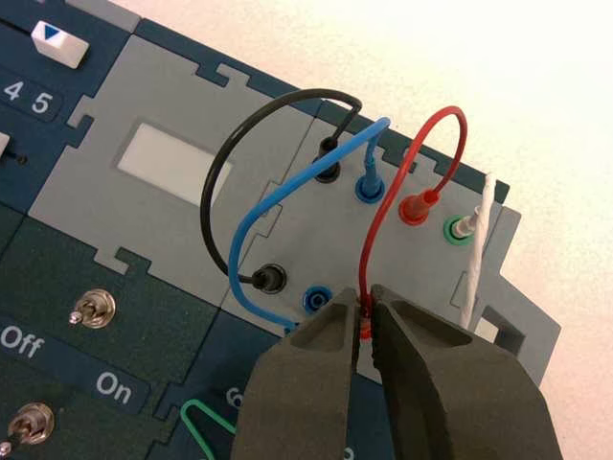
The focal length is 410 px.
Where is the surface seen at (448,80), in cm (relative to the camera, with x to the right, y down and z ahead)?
(10.3, -10.8, 28.5)

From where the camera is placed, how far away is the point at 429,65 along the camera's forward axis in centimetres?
28.7

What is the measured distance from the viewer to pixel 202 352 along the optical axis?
18.3 centimetres

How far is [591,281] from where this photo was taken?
262 millimetres

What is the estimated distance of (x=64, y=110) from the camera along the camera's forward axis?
0.659ft

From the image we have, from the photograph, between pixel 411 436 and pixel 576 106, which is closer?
pixel 411 436

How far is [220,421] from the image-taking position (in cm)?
15.9

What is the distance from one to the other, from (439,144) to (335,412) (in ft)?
0.806

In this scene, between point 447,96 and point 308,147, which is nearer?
point 308,147

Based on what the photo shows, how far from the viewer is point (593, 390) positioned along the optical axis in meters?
0.253

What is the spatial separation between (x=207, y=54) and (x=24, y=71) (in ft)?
0.285

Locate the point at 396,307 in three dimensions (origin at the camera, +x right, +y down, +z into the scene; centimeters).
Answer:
(2.5, 2.2, 11.3)

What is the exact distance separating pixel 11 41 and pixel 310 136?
15.2 cm

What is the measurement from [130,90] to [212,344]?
0.126 m

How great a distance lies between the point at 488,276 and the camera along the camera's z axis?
18.1 centimetres

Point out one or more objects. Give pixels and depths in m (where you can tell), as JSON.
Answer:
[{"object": "red wire", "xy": [395, 182]}, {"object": "white lead", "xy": [478, 251]}, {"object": "green socket", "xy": [456, 227], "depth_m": 0.176}, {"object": "blue lead", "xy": [239, 236]}, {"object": "grey socket panel", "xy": [359, 240]}]

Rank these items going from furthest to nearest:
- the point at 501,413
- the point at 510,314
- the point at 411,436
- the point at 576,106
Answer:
1. the point at 576,106
2. the point at 510,314
3. the point at 411,436
4. the point at 501,413

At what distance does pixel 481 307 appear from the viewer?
0.589 ft
